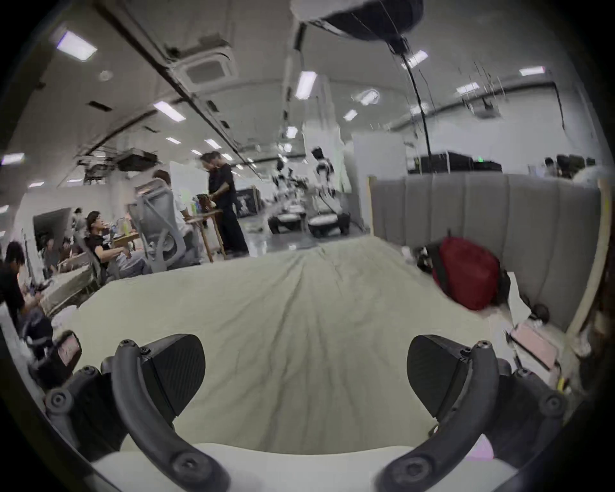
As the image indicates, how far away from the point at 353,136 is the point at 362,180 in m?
0.787

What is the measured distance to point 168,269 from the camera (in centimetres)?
114.9

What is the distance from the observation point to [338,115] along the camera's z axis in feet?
17.922

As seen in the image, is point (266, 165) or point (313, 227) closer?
point (313, 227)

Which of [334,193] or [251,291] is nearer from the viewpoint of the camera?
[251,291]

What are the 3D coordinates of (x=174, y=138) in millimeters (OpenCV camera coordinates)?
(-5017, -4058, 4863)

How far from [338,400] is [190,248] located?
1.515 m

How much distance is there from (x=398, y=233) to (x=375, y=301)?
1.602ft

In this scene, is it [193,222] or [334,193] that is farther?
[334,193]

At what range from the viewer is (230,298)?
57.8 centimetres

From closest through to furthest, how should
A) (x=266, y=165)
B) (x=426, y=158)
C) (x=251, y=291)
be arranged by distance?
(x=251, y=291), (x=426, y=158), (x=266, y=165)

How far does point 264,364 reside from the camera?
31.4 cm

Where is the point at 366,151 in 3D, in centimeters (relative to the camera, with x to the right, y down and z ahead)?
(98.9, -160.5, 270.7)

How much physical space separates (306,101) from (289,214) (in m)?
4.208

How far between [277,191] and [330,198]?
1.261m

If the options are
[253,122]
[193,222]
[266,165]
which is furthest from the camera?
[266,165]

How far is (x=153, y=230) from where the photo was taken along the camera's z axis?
3.565ft

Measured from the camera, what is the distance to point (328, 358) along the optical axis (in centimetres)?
31.6

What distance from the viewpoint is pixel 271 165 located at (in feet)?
22.696

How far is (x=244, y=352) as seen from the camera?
0.346 metres

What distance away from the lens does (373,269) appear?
0.661 metres

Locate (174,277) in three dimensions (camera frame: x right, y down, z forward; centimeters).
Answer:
(-73.0, 17.0, 82.2)

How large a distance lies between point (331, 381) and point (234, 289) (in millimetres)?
501
